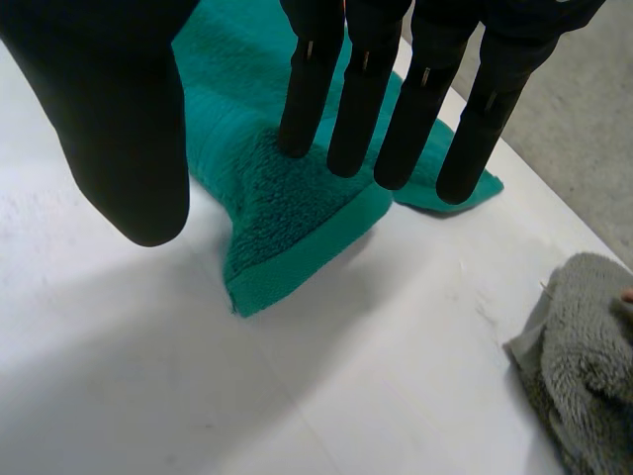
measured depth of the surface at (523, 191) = 46.6 centimeters
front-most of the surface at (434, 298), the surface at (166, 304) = the surface at (166, 304)
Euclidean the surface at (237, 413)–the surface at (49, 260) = 8.3 centimeters
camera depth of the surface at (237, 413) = 13.6 centimeters
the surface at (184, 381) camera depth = 13.3 centimeters
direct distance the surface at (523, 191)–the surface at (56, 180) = 47.4 centimeters
